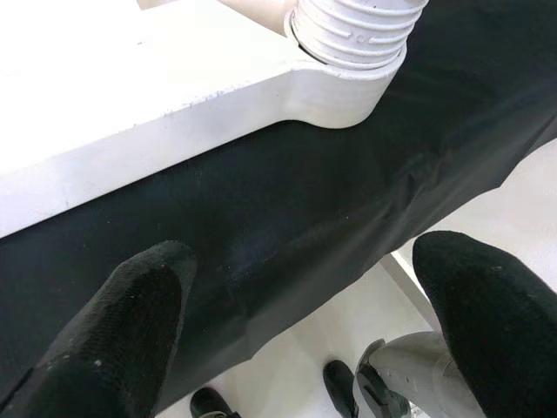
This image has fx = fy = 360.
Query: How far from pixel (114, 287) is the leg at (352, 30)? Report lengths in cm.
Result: 15.4 centimetres.
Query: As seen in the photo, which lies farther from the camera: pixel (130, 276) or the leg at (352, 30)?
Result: The leg at (352, 30).
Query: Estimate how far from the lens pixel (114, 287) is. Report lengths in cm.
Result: 7.1 centimetres.
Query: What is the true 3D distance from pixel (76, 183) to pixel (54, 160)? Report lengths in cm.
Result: 2.0 centimetres.
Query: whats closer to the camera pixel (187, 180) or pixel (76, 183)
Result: Pixel (76, 183).
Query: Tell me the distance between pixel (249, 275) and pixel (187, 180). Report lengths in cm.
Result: 6.4 centimetres.
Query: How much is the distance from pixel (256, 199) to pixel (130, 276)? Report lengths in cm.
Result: 14.0 centimetres.
